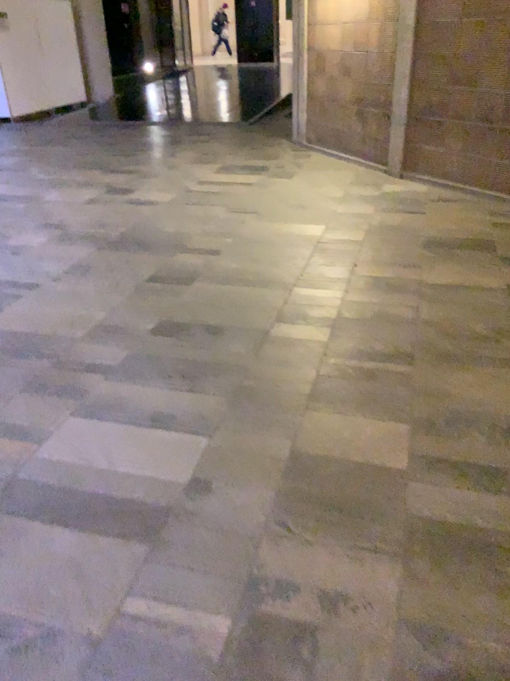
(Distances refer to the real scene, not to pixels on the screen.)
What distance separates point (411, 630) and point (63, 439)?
4.46ft

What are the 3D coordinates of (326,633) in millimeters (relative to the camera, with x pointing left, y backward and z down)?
(-180, -1396, 741)

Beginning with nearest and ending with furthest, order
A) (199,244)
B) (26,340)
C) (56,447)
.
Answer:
(56,447) → (26,340) → (199,244)

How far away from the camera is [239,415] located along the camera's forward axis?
221 cm

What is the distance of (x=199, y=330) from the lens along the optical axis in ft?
9.30

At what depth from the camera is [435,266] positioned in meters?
3.49

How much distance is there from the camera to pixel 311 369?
8.13 ft

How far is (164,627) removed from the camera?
1.42 meters

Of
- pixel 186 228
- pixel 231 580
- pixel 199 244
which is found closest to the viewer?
pixel 231 580

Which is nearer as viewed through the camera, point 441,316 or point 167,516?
point 167,516

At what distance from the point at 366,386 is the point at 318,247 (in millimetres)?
1662

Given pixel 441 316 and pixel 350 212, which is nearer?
pixel 441 316

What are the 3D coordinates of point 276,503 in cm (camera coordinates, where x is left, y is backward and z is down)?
(-7, -179, 54)

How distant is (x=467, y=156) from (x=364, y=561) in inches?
159

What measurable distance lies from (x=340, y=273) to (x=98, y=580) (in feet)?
7.62

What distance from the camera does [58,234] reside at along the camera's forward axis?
429cm

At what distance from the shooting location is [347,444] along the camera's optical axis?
2.03 meters

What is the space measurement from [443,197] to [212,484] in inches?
151

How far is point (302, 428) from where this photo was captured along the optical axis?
2.12 metres

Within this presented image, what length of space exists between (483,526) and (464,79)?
399 cm

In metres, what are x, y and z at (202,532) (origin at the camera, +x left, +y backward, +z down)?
(0.16, -1.70, 0.60)

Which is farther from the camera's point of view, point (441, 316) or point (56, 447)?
point (441, 316)

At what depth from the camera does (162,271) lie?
11.6 feet
